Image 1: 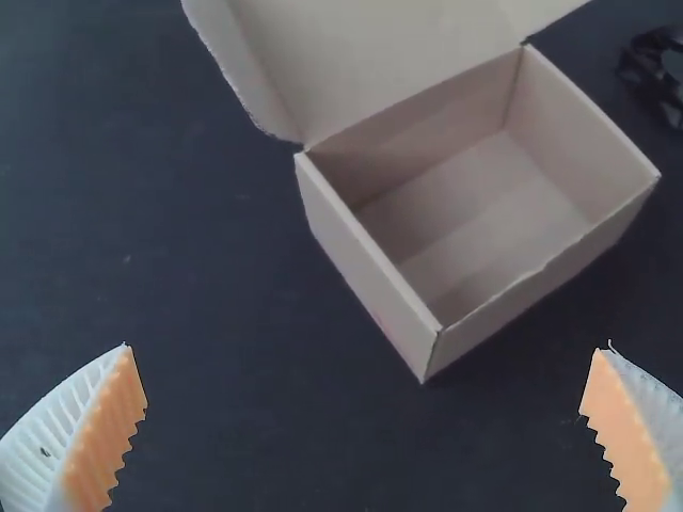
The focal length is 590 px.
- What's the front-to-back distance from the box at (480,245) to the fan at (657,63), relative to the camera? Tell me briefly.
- Looks like 8.1 cm.
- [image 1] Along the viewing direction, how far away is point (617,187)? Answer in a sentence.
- That's 34.7 cm.
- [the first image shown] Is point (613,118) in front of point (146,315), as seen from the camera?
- Nope.
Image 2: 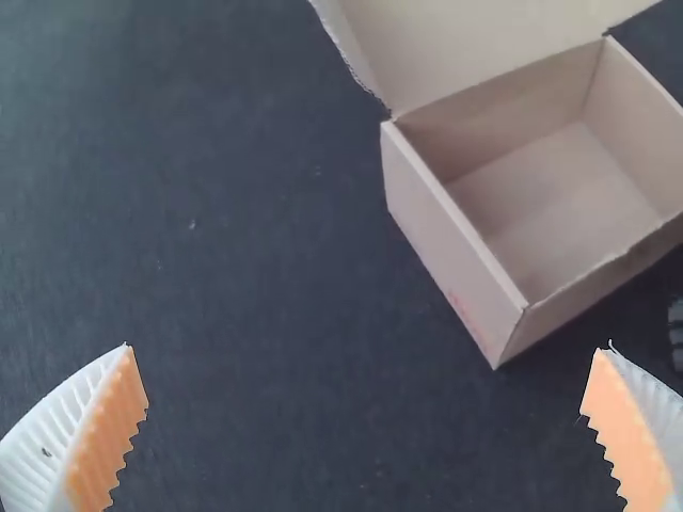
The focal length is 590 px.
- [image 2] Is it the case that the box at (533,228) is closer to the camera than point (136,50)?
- Yep.
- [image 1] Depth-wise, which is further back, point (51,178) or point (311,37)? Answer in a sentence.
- I think point (51,178).
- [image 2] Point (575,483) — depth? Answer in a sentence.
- Point (575,483) sits about 29.9 cm away.
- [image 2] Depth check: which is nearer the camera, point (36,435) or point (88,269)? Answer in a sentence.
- Point (36,435) is closest.
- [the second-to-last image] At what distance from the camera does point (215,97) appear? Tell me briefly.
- 45.2 cm.
